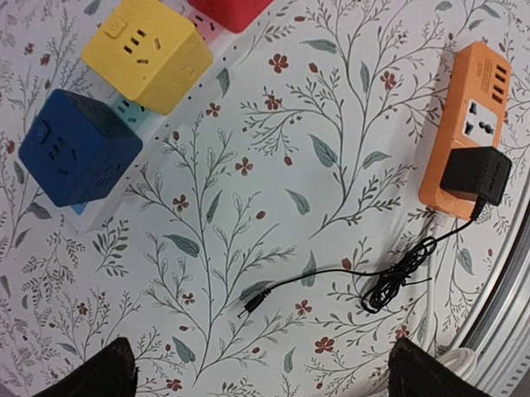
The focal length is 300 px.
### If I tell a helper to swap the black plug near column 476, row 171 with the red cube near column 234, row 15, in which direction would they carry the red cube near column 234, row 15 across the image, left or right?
right

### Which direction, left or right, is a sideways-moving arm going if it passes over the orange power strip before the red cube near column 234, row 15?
left

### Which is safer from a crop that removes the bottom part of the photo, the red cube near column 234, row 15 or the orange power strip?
the red cube

